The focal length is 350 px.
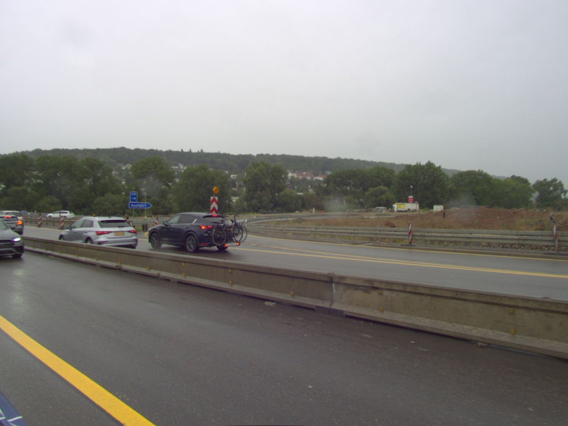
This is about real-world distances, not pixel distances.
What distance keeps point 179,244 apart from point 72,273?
17.8ft

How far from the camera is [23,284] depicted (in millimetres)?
7535

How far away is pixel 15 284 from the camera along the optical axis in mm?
7518

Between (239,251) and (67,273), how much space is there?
724 cm

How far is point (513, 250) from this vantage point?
619 inches

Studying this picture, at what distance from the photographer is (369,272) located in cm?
946

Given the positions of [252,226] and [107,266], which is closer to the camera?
[107,266]

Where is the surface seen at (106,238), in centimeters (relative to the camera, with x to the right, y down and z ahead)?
(-625, 86, 1217)

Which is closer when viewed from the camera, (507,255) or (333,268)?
(333,268)

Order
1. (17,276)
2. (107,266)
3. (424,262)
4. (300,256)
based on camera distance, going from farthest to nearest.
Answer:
(300,256) > (424,262) > (107,266) > (17,276)

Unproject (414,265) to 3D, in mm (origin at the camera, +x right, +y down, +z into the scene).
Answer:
(3895, 1530, 10833)

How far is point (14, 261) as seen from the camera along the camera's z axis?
1142 cm

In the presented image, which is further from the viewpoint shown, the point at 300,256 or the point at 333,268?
the point at 300,256

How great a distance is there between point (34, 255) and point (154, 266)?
7958 millimetres

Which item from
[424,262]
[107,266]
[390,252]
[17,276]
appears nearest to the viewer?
[17,276]

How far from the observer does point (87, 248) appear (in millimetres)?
10862

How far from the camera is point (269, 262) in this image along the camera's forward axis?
11409 millimetres

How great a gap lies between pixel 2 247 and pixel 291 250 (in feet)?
35.8

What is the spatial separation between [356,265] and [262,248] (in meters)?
6.53

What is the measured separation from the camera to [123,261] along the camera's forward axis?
30.7ft

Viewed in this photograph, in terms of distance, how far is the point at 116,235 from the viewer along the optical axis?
12259mm

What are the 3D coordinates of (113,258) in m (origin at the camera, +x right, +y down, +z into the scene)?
(-4.81, 1.25, 9.78)

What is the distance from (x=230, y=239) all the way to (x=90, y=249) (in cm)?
470
